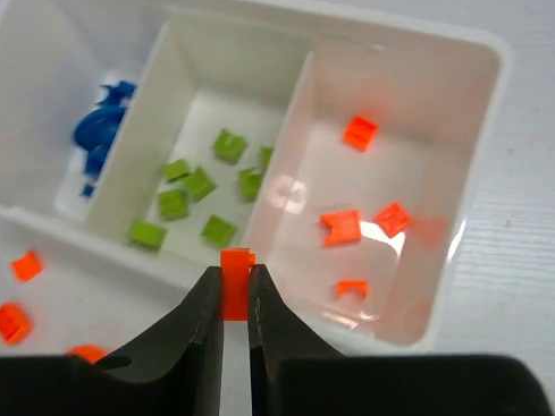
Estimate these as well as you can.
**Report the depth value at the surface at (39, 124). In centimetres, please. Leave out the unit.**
28.4

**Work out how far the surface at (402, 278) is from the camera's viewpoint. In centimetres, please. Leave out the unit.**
25.2

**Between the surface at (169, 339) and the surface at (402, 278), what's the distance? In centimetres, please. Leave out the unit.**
18.8

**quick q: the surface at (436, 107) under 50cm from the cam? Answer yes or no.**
Yes.

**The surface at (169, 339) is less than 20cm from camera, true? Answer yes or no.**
Yes.

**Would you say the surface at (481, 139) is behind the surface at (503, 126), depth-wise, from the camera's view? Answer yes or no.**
No.

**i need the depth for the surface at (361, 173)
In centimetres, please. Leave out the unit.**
27.9

